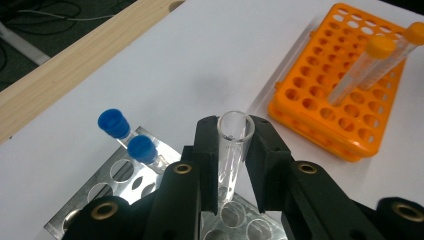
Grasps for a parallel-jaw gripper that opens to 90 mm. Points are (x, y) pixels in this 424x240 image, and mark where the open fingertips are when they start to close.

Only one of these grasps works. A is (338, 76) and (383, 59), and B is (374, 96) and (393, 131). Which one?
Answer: A

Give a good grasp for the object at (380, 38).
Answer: [[340, 54], [379, 80]]

